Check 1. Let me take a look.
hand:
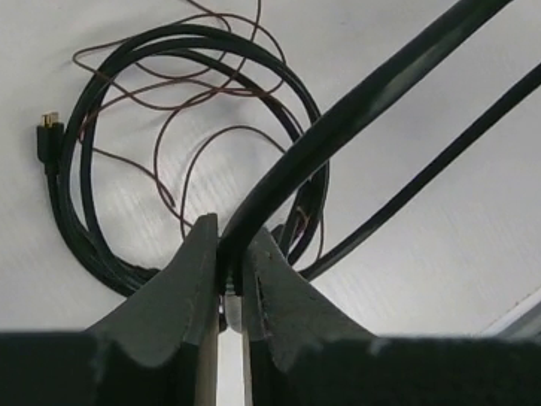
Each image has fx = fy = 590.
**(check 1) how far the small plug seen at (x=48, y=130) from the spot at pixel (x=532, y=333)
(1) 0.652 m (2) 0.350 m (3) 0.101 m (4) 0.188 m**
(2) 0.350 m

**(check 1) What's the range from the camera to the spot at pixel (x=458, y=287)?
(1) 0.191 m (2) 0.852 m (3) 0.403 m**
(3) 0.403 m

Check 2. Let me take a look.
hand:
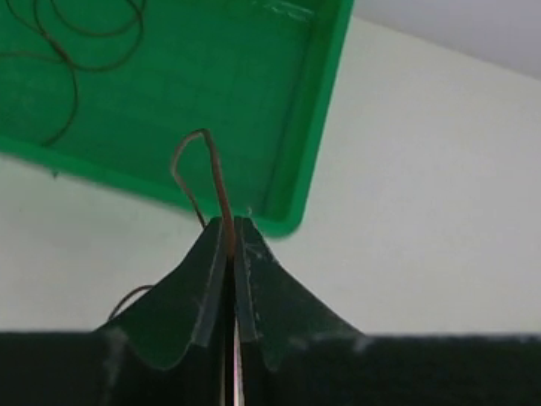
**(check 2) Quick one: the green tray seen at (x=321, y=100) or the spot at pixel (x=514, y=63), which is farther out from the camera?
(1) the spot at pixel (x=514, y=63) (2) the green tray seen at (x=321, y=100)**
(1) the spot at pixel (x=514, y=63)

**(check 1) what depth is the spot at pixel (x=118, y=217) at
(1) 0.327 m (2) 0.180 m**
(1) 0.327 m

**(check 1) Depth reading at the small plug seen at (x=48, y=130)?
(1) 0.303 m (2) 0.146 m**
(1) 0.303 m

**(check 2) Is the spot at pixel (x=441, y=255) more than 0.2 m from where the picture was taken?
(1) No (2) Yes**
(2) Yes

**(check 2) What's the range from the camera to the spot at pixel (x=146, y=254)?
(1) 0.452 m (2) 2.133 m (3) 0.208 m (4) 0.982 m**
(1) 0.452 m

